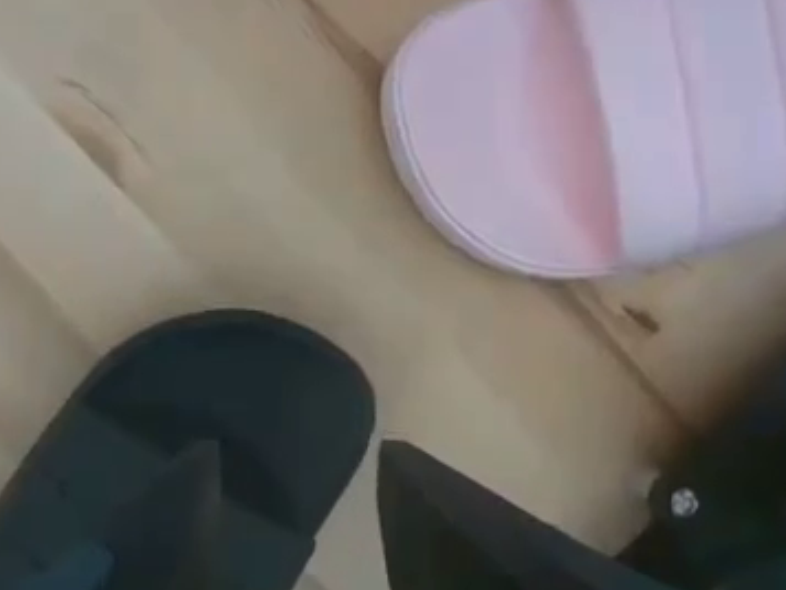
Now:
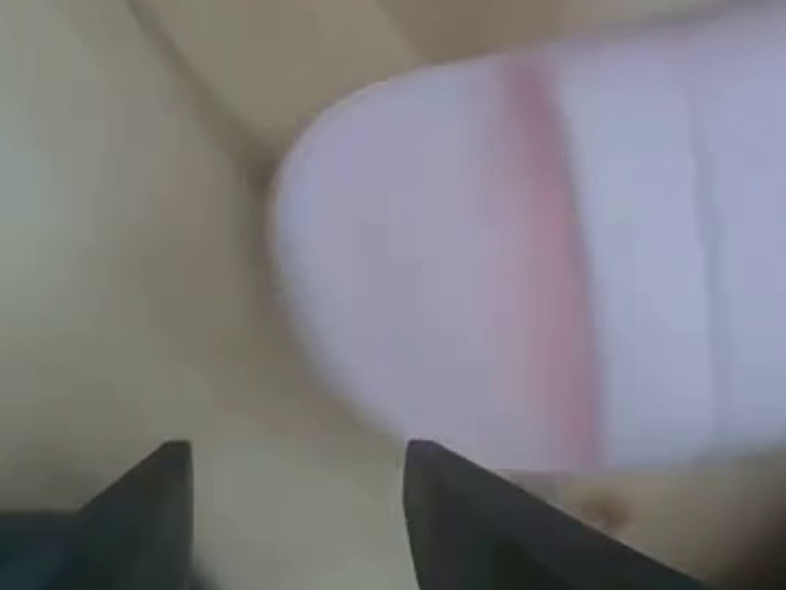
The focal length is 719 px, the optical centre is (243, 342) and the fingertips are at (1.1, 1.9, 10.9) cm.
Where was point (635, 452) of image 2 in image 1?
[643, 244]
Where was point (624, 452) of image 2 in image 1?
[635, 245]
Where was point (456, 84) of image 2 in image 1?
[507, 0]
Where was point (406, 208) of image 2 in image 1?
[476, 88]
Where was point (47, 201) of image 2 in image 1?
[231, 109]
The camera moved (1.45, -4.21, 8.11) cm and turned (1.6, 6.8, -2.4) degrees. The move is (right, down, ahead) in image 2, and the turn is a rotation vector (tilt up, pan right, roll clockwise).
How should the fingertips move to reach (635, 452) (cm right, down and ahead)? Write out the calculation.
Same point in image 1: (643, 244)
Lens distortion: small
With the camera's turn undone = (643, 244) rotated by (-1.6, -6.8, 2.4) degrees = (540, 283)
Disparity in y = 283 - 452 = -169 px
Pixels from centre = 283 - 342 = -59 px
Depth = (focal length * move down - pixels from centre * move ahead) / disparity = (719 * (-4.21) - (-59) * 8.11) / (-169) = (-3026.99 - (-478.49)) / (-169) = -2548.5 / (-169) = 15.1 cm
Right of the camera = (x - centre x) * depth / focal length = (635 - 243) * 15.1 / 719 = 8.2 cm
Down from the camera = (y - centre y) * depth / focal length = (452 - 342) * 15.1 / 719 = 2.3 cm
From the fingertips = (right, down, depth) - fingertips = (8.2, 2.3, 15.1) - (1.1, 1.9, 10.9) = (7.1, 0.4, 4.2) cm
Is that point where the fingertips would close? no
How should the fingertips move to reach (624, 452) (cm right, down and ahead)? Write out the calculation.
Same point in image 1: (635, 245)
Lens distortion: small
With the camera's turn undone = (635, 245) rotated by (-1.6, -6.8, 2.4) degrees = (533, 284)
Disparity in y = 284 - 452 = -168 px
Pixels from centre = 284 - 342 = -58 px
Depth = (focal length * move down - pixels from centre * move ahead) / disparity = (719 * (-4.21) - (-58) * 8.11) / (-168) = (-3026.99 - (-470.38)) / (-168) = -2556.61 / (-168) = 15.2 cm
Right of the camera = (x - centre x) * depth / focal length = (624 - 243) * 15.2 / 719 = 8.1 cm
Down from the camera = (y - centre y) * depth / focal length = (452 - 342) * 15.2 / 719 = 2.3 cm
From the fingertips = (right, down, depth) - fingertips = (8.1, 2.3, 15.2) - (1.1, 1.9, 10.9) = (7.0, 0.4, 4.3) cm
Is that point where the fingertips would close? no
